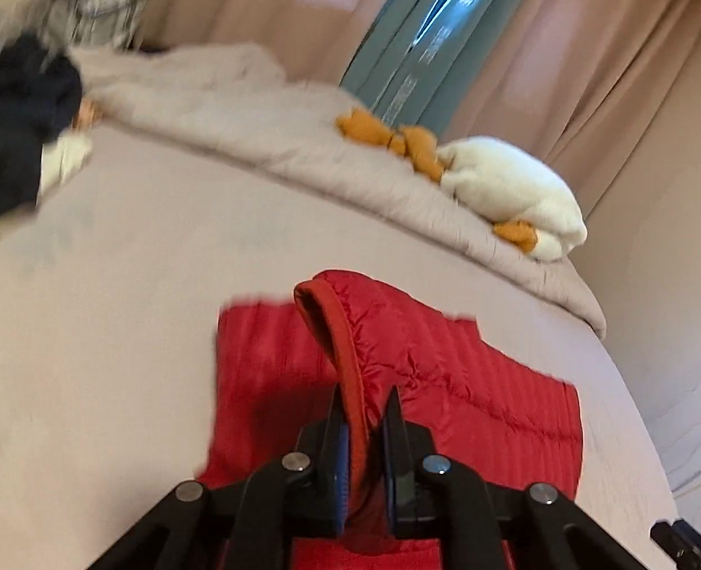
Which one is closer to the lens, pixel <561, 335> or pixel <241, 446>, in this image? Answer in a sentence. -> Pixel <241, 446> is the nearer one.
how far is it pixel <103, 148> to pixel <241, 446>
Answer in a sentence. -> They're about 58 cm apart.
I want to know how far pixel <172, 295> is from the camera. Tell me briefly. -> Approximately 33 cm.
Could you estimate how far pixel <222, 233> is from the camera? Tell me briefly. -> 45 cm.
